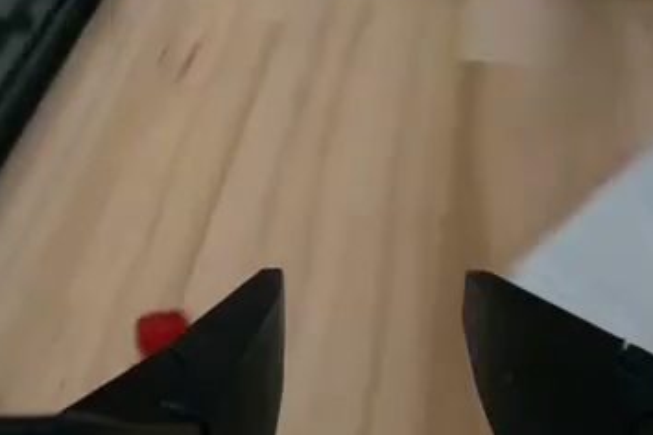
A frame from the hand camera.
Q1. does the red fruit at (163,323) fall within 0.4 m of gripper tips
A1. yes

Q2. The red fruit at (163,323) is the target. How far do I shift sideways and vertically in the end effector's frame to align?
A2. left by 0.080 m and down by 0.085 m

